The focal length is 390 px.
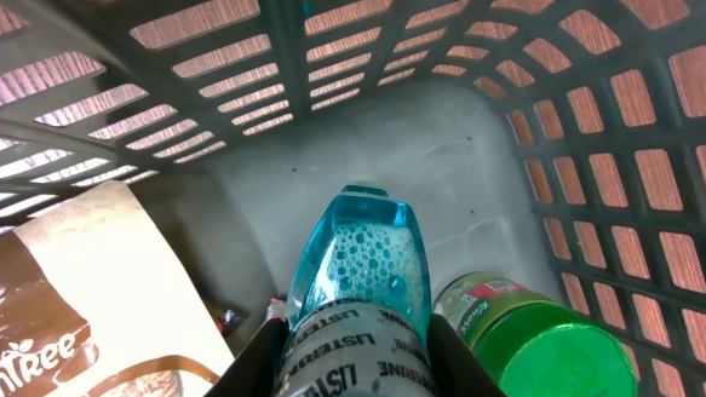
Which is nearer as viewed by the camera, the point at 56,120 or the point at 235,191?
the point at 56,120

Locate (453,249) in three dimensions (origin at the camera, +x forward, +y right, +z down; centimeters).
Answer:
(23.8, 6.1, 3.1)

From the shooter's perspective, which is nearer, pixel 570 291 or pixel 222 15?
pixel 222 15

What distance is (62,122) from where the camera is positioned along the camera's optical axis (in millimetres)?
104

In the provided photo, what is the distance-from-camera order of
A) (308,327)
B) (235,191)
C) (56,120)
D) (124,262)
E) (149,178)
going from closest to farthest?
(308,327), (56,120), (124,262), (149,178), (235,191)

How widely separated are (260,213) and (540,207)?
16.1 centimetres

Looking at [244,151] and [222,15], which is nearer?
[222,15]

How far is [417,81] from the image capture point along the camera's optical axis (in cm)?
21.7

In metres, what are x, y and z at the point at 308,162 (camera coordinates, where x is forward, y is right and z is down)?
(0.225, -0.025, -0.020)

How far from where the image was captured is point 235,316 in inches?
8.22

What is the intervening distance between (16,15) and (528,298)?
20.4 cm

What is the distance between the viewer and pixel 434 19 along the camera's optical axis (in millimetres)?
137

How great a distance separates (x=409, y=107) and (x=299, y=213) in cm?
8.9

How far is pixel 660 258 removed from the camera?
0.159 m

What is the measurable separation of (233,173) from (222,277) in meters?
0.060

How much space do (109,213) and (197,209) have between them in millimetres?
54

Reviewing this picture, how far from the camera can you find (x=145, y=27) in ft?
0.255

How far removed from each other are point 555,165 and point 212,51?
172mm

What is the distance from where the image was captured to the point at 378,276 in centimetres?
9.4

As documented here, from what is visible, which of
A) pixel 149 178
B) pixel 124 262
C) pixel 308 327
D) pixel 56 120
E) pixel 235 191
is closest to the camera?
pixel 308 327

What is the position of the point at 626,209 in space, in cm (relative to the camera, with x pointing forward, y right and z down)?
(16.6, 11.8, 0.5)

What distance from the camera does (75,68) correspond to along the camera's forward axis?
0.270 ft

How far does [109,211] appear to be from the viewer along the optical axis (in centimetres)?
16.9
